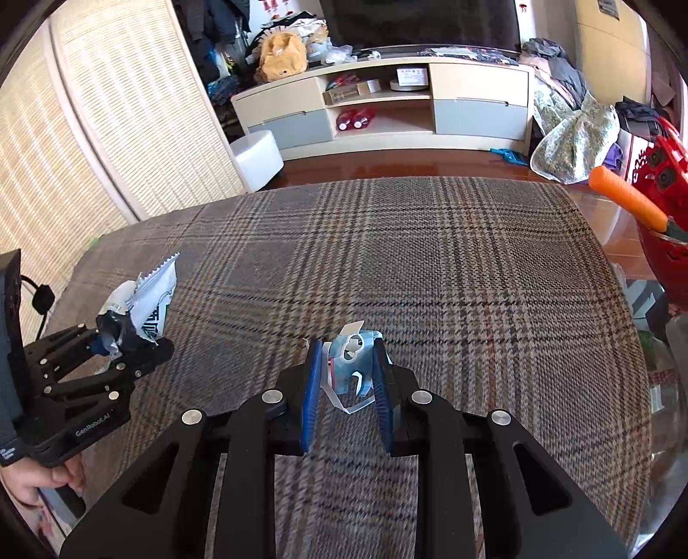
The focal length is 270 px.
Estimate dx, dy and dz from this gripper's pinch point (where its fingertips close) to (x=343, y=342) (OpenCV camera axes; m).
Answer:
(-0.001, -0.010, -0.010)

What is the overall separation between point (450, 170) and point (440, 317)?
106.9 centimetres

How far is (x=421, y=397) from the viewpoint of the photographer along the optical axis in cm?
7.4

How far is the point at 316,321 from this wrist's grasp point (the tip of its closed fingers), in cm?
5.8

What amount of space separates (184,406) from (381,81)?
4.806ft

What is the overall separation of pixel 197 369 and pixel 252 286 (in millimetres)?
85

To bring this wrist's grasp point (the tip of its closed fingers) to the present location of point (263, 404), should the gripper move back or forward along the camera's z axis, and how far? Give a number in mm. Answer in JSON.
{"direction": "back", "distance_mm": 58}

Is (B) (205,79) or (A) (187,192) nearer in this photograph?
(A) (187,192)

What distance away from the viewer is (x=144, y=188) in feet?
1.968

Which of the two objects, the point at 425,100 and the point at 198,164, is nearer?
the point at 198,164

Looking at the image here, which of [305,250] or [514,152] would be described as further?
[514,152]

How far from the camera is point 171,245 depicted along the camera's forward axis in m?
0.307

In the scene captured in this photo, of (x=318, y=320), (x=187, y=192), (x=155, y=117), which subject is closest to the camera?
(x=318, y=320)

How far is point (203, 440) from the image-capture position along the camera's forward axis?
2.22 inches

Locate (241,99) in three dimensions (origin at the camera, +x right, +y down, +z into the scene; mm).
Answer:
(-527, -951, 1050)

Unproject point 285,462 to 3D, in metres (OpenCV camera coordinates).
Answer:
(-0.033, 0.103, 0.125)

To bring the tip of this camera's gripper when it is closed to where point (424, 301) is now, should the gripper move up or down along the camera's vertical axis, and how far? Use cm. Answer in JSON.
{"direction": "up", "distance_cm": 2.4}

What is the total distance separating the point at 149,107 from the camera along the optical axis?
0.516 meters

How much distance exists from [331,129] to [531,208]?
121.2 centimetres

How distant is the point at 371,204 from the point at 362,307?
0.395ft

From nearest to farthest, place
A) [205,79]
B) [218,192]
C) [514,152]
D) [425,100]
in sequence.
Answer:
[218,192] < [514,152] < [425,100] < [205,79]

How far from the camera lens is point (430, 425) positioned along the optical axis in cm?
6.2

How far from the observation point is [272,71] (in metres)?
0.937

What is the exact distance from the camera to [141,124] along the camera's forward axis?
51.4cm

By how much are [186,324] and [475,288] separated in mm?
240

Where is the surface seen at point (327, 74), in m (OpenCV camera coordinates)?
(-0.074, -1.016, 0.990)

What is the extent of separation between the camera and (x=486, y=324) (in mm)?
152
